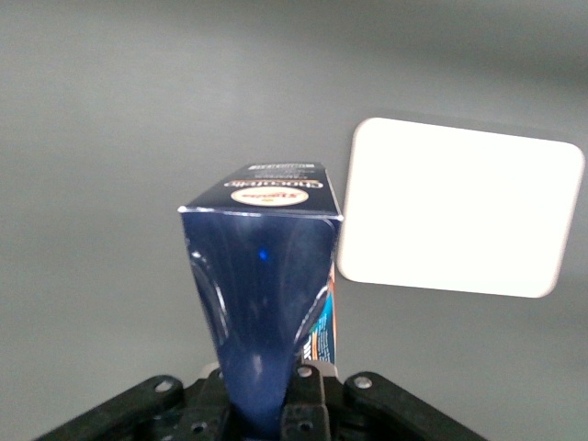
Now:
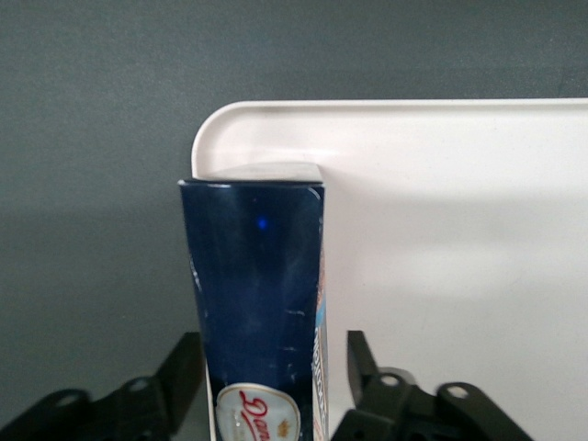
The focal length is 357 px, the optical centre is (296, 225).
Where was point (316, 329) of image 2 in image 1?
moved
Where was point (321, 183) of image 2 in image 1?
moved
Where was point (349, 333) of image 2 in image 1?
on the gripper
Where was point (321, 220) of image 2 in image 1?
moved
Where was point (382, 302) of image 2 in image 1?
hidden
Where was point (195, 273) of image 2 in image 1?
moved
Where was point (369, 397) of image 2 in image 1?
on the gripper
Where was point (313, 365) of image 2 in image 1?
moved
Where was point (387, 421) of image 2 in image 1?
on the gripper
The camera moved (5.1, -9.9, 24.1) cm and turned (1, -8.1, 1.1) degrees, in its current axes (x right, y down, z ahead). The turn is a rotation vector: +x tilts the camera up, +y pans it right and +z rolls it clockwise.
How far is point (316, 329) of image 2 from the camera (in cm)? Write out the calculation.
Same point in image 1: it moved, so can't triangulate
Estimated depth ≈ 12.1 cm
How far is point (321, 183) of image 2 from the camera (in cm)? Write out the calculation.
Same point in image 1: it moved, so can't triangulate
Estimated depth ≈ 11.1 cm
